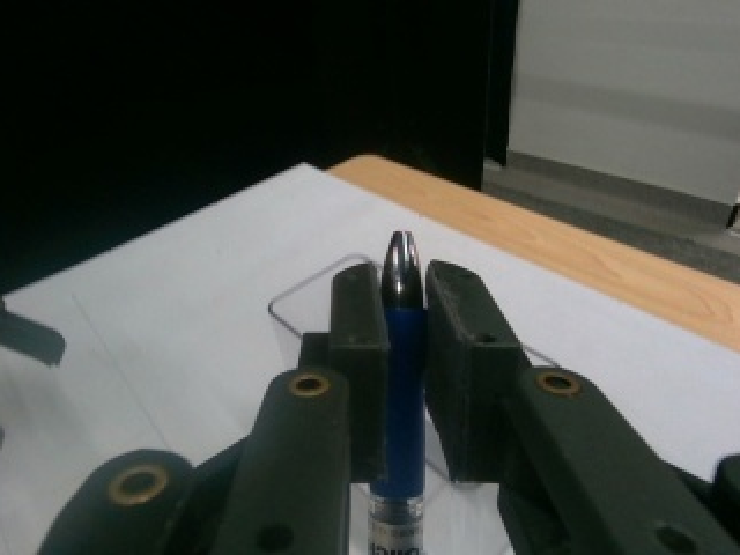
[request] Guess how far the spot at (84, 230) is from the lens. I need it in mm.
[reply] That's 1055 mm.
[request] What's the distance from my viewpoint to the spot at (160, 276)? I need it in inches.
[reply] Close to 18 in.
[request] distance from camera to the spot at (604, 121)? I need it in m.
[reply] 1.59 m, roughly.
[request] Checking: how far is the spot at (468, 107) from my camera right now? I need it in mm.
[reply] The spot at (468, 107) sits about 1295 mm away.
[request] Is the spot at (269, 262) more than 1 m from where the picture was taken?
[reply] no
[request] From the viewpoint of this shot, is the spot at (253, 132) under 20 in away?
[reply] no
